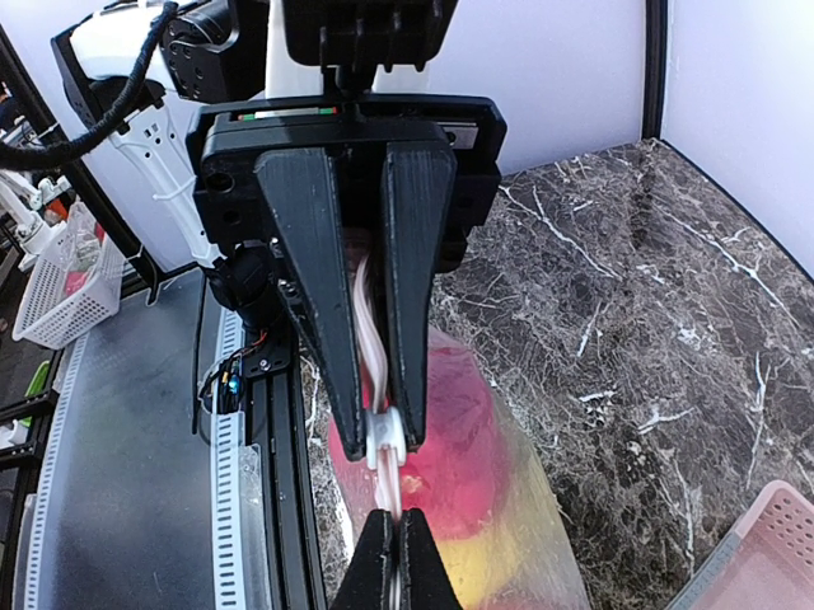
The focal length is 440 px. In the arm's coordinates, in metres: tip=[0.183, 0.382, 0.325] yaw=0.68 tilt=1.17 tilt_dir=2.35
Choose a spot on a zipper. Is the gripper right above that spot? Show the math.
Zipper: at (388, 489)
Going straight down, the gripper lands at: (473, 592)
Offset right in the picture: about -0.001 m
Offset up in the picture: about 0.007 m
Picture right, in the arm's axes = (cos(yaw), sin(yaw)) = (cos(0.68), sin(0.68)) = (0.778, 0.629)
Picture up, in the arm's axes = (-sin(yaw), cos(yaw)) = (-0.629, 0.778)
Move = offset right * picture right + offset up * picture up = -0.001 * (0.778, 0.629) + 0.007 * (-0.629, 0.778) = (-0.005, 0.005) m
Target = tip + move = (0.183, 0.382) + (-0.005, 0.005) = (0.178, 0.387) m
Length of the move = sqrt((-0.005)^2 + 0.005^2) = 0.007 m
Lined up (within 0.02 m)? 0.007 < 0.02, so yes
